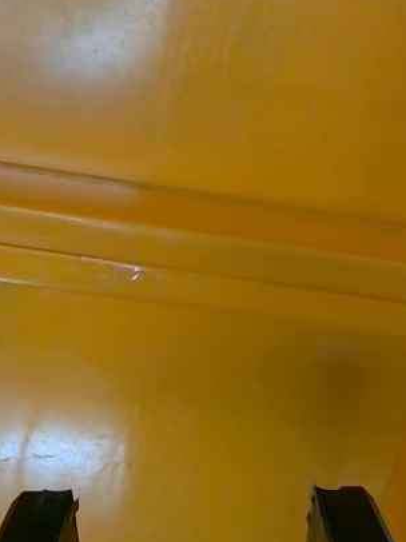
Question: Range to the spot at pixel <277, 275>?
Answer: It's about 198 mm away.

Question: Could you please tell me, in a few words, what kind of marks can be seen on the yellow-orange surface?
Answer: Small scuffs and scratches

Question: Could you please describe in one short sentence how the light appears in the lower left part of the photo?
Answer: A bright, whitish glare reflects off the surface there.

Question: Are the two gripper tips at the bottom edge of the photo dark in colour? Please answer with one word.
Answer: Yes

